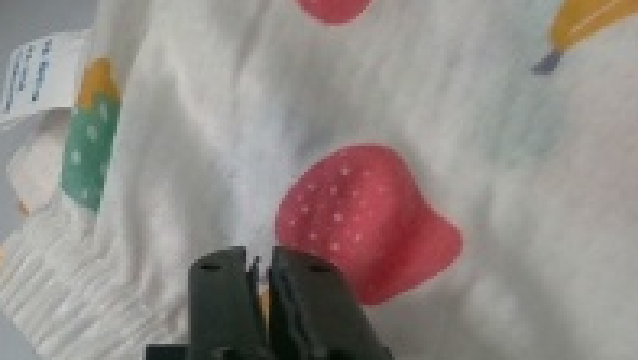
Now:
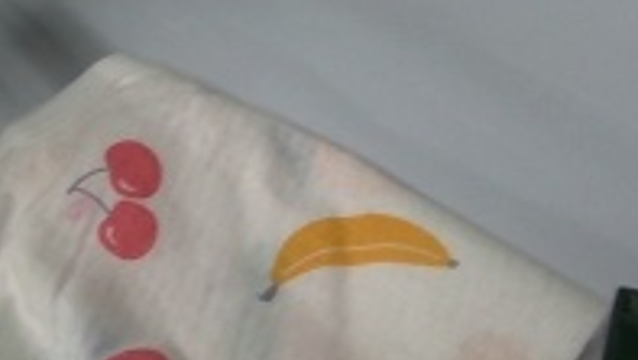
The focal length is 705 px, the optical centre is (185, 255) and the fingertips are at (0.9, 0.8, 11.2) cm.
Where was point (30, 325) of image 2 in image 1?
[199, 118]
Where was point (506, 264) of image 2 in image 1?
out of view
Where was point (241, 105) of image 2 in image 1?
out of view
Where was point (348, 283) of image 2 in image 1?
out of view
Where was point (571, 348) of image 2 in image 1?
out of view
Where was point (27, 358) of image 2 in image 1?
[200, 162]
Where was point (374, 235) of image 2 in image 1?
out of view
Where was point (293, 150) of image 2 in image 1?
out of view
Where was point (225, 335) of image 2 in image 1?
[480, 125]
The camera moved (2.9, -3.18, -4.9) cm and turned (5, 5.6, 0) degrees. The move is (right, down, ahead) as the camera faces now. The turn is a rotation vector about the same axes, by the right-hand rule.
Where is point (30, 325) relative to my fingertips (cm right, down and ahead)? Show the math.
In image 1: (199, 118)
Lens distortion: small
Without the rotation = (199, 118) rotated by (-5, -5.6, 0) degrees = (130, 181)
Disparity in y = 181 − 325 = -144 px
Pixels from centre = 181 − 255 = -74 px
Depth = (focal length × move down − pixels from centre × move ahead) ÷ disparity = (705 × (-3.18) − (-74) × (-4.9)) ÷ (-144) = (-2241.9 − 362.6) ÷ (-144) = -2604.5 ÷ (-144) = 18.1 cm
Right of the camera = (x − centre x) × depth ÷ focal length = (30 − 185) × 18.1 ÷ 705 = -4.0 cm
Down from the camera = (y − centre y) × depth ÷ focal length = (325 − 255) × 18.1 ÷ 705 = 1.8 cm
From the fingertips = (right, down, depth) − fingertips = (-4.0, 1.8, 18.1) − (0.9, 0.8, 11.2) = (-4.9, 1.0, 6.9) cm
Would closing now pinch that exact spot? no
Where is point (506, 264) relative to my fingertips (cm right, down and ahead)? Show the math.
In image 1: out of view, so can't triangulate
Depth ≈ 15.1 cm
Right of the camera = (x − centre x) × depth ÷ focal length = (506 − 185) × 15.1 ÷ 705 = 6.9 cm
Down from the camera = (y − centre y) × depth ÷ focal length = (264 − 255) × 15.1 ÷ 705 = 0.2 cm
From the fingertips = (right, down, depth) − fingertips = (6.9, 0.2, 15.1) − (0.9, 0.8, 11.2) = (6.0, -0.6, 3.9) cm
Would closing now pinch that exact spot? no
